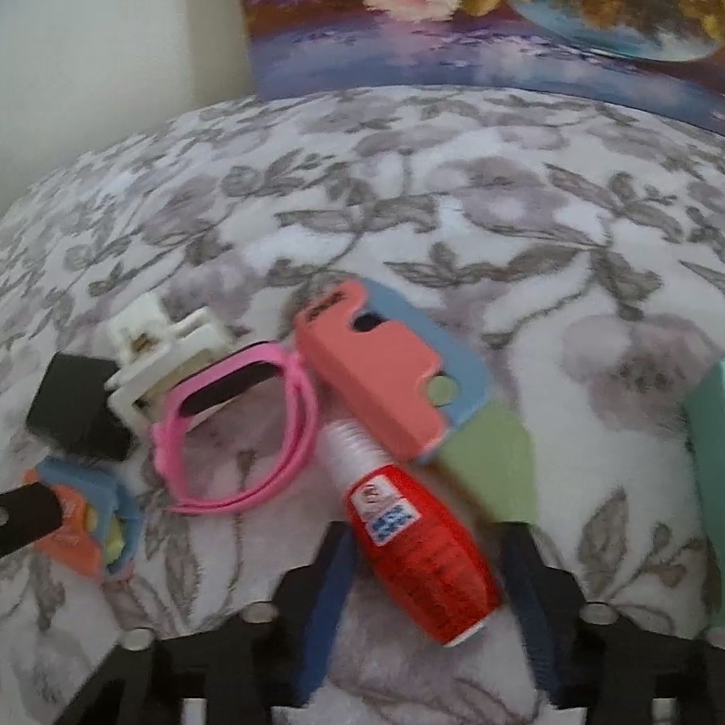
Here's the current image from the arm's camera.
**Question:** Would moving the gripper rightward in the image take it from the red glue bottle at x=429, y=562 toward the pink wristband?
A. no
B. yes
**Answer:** A. no

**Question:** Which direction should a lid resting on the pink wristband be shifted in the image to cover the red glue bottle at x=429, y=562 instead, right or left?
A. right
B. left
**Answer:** A. right

